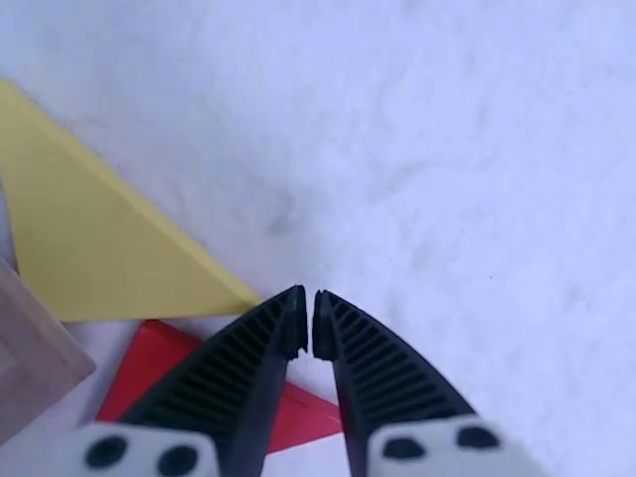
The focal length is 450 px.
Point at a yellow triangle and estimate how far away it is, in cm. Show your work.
Location: (89, 239)
Opposite edges: (38, 297), (132, 187)
Size in pixels = √((132 - 38)² + (297 - 187)²) = 145 px
Physical size ≈ 4.2 cm
Depth = focal length × physical size / size in pixels = 450 × 4.2 / 145 = 13.0 cm
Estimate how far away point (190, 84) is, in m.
0.127
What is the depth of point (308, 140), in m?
0.130
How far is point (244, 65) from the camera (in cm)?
12.7
